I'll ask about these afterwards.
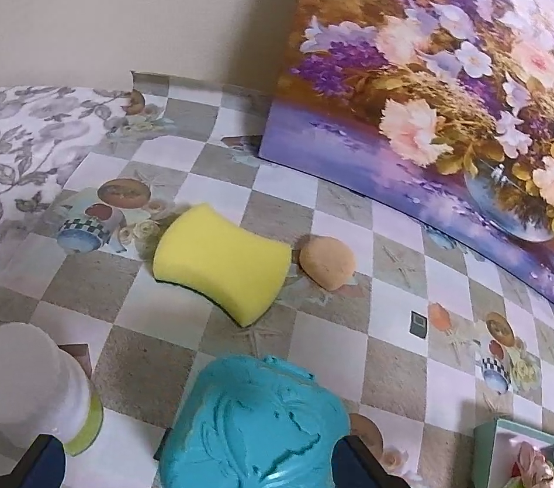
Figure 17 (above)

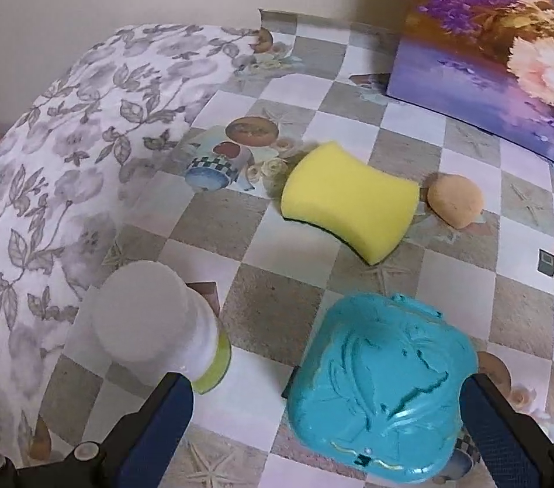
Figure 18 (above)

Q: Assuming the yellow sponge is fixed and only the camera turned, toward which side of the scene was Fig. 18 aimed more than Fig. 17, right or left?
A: left
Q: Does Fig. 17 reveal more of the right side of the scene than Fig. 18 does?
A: yes
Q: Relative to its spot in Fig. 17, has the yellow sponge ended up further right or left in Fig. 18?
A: right
